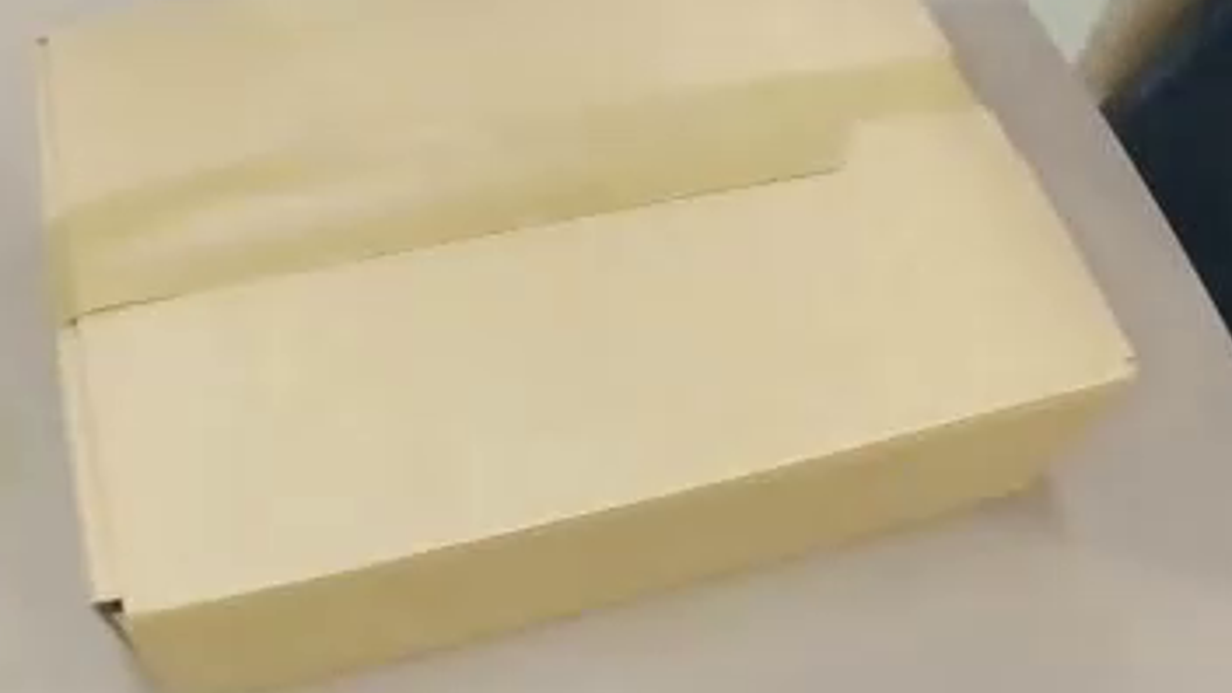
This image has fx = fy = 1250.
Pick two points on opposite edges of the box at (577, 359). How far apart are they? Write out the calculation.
Physical span ≈ 20.1 cm
Opposite edges: (492, 62), (645, 593)
Apparent span = √((645 − 492)² + (593 − 62)²) = 553 px
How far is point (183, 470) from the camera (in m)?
0.366
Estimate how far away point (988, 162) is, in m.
0.426
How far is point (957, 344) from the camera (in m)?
0.393
